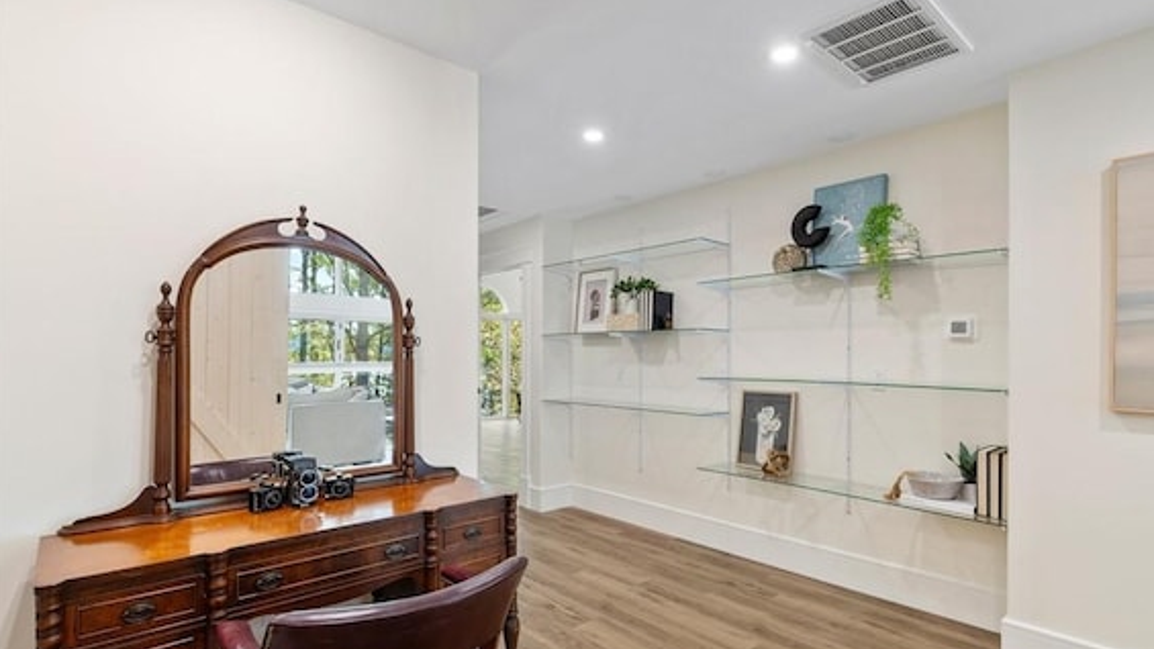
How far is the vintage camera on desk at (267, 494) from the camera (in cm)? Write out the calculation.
Edges: (248, 494), (286, 494)
True span: about 12.6 cm
Span in the image = 286 - 248 = 38 px
Focal length: about 600 px
Depth = focal length * true span / span in the image = 600 * 12.6 / 38 = 198.9 cm
